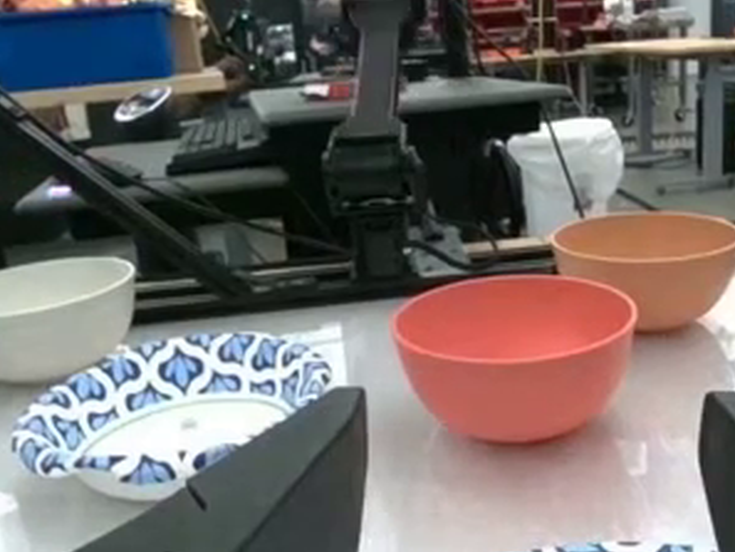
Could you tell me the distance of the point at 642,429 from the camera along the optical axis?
51.5 cm

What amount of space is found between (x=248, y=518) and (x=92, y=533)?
17.09 inches

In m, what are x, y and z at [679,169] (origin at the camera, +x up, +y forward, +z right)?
(0.654, 4.780, 1.920)

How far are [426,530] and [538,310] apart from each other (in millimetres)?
208

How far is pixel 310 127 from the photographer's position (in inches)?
49.38

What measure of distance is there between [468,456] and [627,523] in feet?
0.384

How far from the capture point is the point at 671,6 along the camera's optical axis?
4791 mm

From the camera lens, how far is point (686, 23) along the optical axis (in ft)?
15.222

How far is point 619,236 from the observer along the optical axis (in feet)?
2.420

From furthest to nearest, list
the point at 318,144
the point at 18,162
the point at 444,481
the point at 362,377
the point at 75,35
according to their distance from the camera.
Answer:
the point at 75,35 → the point at 318,144 → the point at 18,162 → the point at 362,377 → the point at 444,481

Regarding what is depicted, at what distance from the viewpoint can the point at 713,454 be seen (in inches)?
3.78

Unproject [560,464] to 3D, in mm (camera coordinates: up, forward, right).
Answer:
(-116, 485, 120)

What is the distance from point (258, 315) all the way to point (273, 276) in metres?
0.071

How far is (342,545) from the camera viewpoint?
0.092 metres

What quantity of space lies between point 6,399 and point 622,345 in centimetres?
49.0

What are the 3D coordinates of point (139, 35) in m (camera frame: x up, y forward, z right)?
(0.703, 2.461, -0.659)

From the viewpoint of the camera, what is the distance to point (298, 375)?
1.743 feet

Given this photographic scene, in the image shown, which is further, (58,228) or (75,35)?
(75,35)

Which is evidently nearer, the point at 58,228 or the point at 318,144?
the point at 58,228

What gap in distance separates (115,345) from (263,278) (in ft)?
0.685

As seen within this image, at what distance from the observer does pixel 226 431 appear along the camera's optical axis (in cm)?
50.1

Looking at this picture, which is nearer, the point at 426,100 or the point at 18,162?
the point at 18,162

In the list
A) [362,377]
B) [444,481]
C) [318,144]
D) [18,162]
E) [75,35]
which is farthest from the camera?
[75,35]
